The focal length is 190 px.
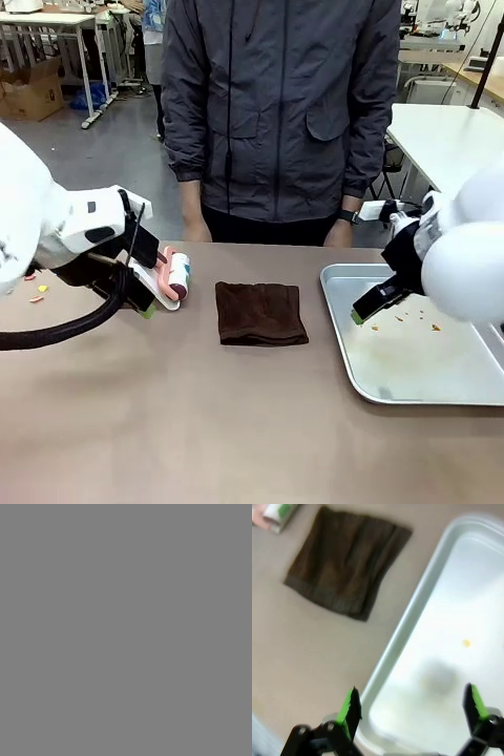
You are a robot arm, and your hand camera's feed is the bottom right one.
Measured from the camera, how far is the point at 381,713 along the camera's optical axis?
0.249 meters

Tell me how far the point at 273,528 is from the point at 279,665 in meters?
0.257

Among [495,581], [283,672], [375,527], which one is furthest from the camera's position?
[283,672]

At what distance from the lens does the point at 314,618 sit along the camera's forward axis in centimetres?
27.8

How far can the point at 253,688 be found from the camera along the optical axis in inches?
12.14

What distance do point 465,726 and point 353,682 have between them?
16.9 cm

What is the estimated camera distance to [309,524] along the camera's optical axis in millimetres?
293

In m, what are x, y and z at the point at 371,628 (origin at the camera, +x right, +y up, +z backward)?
(-0.009, 0.003, -0.257)

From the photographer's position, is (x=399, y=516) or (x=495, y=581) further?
(x=399, y=516)

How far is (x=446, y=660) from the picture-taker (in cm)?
23.2

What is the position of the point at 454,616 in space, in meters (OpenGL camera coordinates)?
(0.098, 0.018, -0.233)

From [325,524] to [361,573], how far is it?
4.52 inches

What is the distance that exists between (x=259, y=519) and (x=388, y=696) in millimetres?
365

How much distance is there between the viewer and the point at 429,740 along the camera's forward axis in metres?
0.230

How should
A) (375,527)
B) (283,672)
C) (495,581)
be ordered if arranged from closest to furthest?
(495,581), (375,527), (283,672)

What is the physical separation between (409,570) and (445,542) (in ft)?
0.209

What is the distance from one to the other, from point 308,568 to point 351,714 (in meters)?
0.234

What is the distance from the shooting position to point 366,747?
0.828ft

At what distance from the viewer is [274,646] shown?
0.968 feet

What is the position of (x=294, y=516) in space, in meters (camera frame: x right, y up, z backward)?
(-0.160, 0.223, -0.304)

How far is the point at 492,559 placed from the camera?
224 mm

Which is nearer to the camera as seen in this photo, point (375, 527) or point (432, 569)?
point (432, 569)

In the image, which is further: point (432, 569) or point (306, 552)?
point (306, 552)
